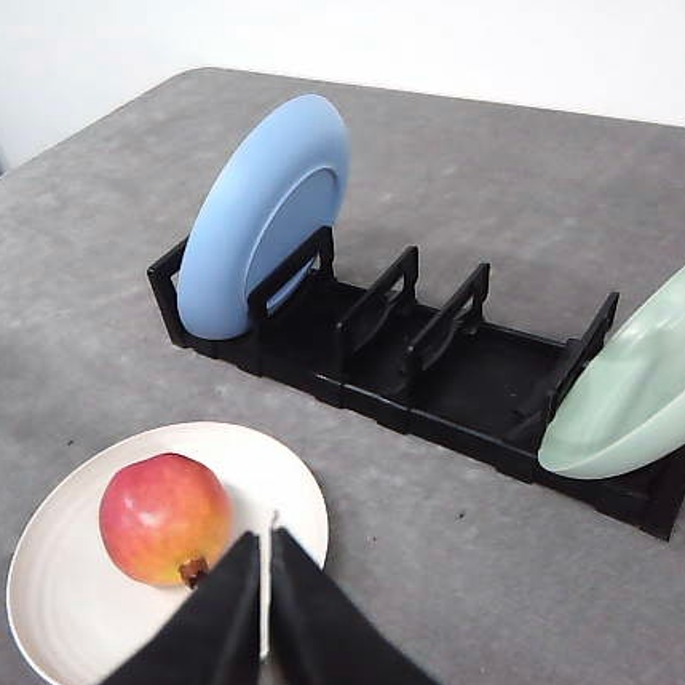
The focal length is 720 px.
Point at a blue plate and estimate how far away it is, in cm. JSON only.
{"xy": [278, 190], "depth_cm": 48.1}
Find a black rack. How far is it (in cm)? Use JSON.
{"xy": [446, 376], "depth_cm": 52.9}
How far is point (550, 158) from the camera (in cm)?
72.6
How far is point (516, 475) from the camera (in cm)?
46.1
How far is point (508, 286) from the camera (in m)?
0.599
